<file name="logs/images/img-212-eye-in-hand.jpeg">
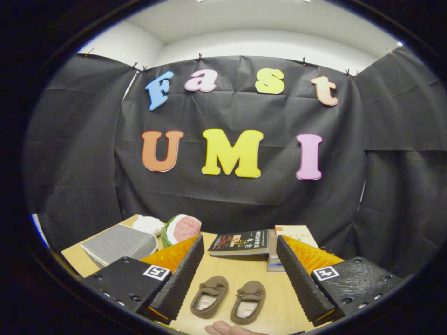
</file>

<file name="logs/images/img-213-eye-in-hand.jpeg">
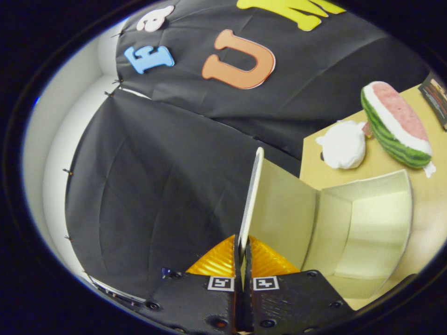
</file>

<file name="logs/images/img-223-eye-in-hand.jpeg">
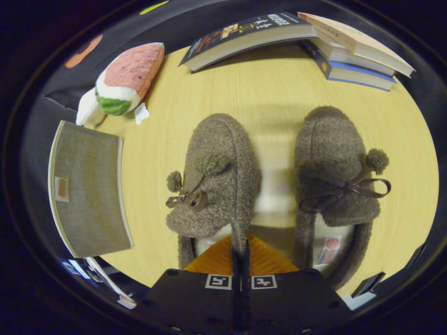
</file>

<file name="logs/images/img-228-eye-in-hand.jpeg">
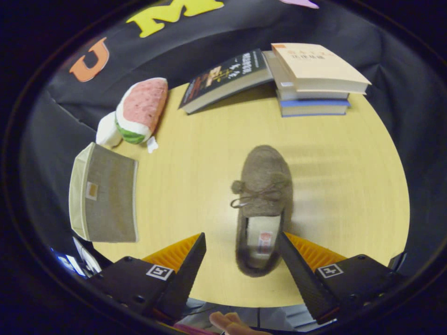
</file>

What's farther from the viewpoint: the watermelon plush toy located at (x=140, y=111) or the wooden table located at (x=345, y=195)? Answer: The watermelon plush toy.
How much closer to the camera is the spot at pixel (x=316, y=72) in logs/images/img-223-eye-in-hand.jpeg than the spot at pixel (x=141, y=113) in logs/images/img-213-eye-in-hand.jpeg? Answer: 70.6 centimetres.
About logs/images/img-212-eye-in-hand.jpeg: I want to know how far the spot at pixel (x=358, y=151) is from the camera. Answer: Approximately 66.5 centimetres.
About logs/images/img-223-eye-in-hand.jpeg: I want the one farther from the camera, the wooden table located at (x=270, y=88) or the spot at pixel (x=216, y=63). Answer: The spot at pixel (x=216, y=63).
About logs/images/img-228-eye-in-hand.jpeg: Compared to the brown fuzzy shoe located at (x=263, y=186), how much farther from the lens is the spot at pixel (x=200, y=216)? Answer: Approximately 8.1 centimetres.
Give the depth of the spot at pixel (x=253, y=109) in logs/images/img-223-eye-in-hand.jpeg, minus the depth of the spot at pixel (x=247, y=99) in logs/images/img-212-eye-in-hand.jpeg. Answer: -65.4 centimetres.
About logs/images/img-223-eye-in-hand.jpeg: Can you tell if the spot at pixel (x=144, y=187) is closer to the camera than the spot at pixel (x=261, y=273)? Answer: No.
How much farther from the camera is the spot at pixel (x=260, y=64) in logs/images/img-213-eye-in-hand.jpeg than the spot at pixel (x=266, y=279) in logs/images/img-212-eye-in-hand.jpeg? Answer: 10.6 centimetres.
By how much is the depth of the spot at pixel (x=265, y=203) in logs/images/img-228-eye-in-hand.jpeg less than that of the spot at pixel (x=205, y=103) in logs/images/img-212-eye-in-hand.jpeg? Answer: 72.2 centimetres.
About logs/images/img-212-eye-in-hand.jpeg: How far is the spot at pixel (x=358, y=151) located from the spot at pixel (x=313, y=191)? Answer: Approximately 43.9 centimetres.
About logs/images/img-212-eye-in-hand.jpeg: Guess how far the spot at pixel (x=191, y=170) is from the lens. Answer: Approximately 93.6 centimetres.
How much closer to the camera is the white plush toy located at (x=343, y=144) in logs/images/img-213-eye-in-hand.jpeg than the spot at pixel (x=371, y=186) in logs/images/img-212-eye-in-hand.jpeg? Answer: 23.8 centimetres.
